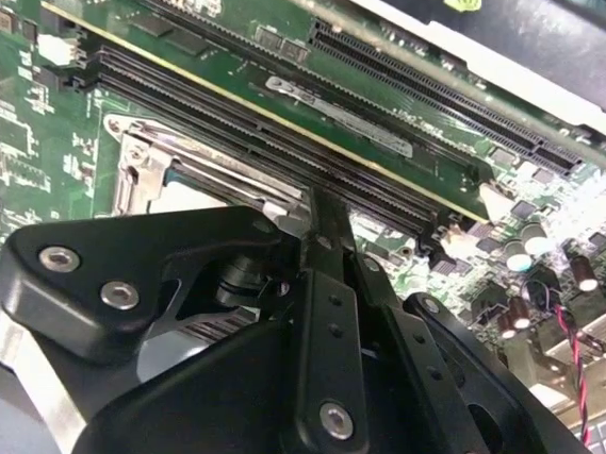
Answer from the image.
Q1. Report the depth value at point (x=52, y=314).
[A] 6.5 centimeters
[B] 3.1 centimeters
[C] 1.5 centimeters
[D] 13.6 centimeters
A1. [A]

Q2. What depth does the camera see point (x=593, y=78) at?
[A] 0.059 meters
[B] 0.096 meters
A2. [A]

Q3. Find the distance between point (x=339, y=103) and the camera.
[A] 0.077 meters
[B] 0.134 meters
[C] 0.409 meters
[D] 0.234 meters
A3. [B]

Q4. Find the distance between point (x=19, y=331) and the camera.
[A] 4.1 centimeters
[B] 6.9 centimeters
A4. [B]

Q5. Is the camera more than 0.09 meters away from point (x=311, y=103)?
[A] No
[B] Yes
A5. [B]

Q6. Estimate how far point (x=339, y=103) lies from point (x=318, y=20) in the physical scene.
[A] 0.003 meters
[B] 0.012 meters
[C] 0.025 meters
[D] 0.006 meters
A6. [C]

